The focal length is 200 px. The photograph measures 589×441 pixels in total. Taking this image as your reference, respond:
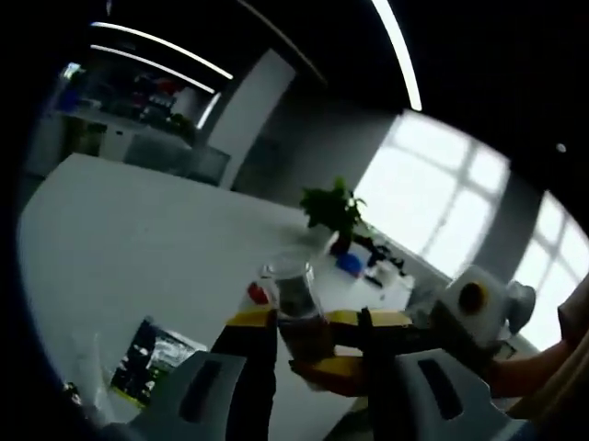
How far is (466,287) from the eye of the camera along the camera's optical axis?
11.6 centimetres

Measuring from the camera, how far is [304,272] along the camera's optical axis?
0.095 metres

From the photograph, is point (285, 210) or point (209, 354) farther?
point (285, 210)

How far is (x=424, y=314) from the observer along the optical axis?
0.152 meters

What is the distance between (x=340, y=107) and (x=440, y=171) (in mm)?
1734

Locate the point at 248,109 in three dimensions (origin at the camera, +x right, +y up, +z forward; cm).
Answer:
(-89.7, 159.3, 223.1)

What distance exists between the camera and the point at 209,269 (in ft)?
1.404

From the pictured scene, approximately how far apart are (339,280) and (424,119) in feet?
8.027

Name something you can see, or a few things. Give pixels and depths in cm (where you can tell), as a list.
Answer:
- potted plant [333,209]: 100.6 cm
- dark printed packet [152,358]

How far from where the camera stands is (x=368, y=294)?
79.9 centimetres

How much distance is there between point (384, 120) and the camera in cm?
226.2

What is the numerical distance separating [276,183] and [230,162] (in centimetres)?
82.2

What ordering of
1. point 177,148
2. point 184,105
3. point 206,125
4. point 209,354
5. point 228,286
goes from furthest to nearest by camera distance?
1. point 184,105
2. point 206,125
3. point 177,148
4. point 228,286
5. point 209,354

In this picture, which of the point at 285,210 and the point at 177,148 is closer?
the point at 177,148

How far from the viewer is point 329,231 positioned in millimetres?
999

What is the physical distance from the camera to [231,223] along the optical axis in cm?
73.7

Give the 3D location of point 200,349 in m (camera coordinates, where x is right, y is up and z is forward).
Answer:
(-0.182, -0.199, 0.227)

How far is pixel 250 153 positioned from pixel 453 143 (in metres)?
3.311
